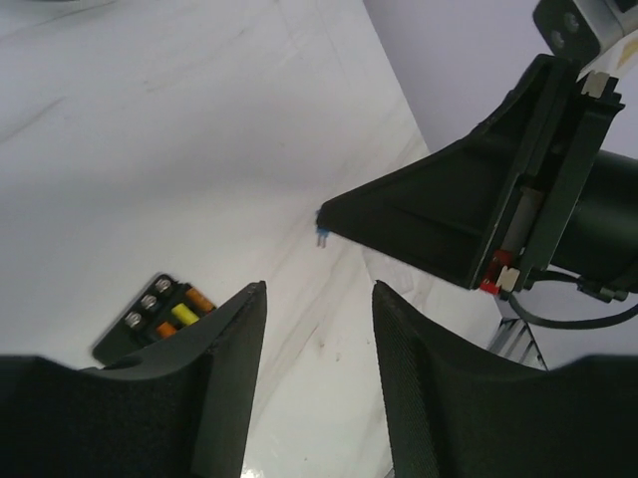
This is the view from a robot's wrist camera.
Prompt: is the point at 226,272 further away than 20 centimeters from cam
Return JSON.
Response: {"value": true}

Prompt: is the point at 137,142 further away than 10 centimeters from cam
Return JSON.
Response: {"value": true}

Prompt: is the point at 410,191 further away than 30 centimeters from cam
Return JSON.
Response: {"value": false}

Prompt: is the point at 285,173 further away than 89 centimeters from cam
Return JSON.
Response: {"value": false}

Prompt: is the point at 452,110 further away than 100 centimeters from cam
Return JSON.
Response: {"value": false}

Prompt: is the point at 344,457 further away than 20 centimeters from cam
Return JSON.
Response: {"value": true}

